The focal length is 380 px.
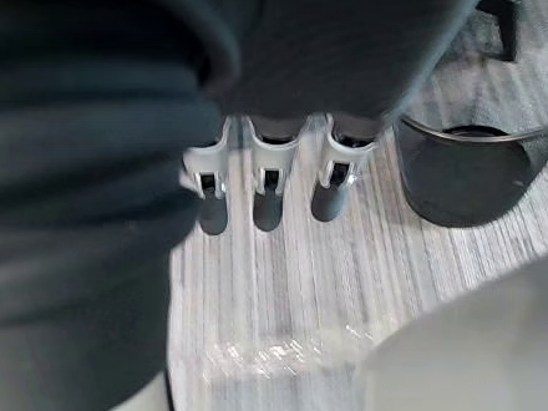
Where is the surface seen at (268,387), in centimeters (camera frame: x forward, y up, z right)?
(58.0, -29.4, -0.9)

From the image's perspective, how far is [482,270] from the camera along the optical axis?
56.4 cm

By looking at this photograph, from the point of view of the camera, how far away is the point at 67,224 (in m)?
0.053

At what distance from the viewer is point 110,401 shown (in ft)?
0.198

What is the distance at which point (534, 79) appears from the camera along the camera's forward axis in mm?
672

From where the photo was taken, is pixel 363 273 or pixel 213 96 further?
pixel 363 273

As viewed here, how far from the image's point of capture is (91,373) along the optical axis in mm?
58

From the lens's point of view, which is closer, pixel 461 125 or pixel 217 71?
pixel 217 71

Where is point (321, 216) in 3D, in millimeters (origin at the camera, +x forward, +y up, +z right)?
(168, -5, 21)

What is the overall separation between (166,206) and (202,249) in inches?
27.60

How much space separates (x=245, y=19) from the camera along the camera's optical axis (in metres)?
0.060

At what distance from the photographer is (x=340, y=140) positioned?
0.407 ft

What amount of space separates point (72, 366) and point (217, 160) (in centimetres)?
8.4

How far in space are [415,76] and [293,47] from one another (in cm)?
2.7

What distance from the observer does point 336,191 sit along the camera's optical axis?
150 mm

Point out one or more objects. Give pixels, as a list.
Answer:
- black mesh bin (513, 95)

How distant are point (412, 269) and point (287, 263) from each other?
20.7cm
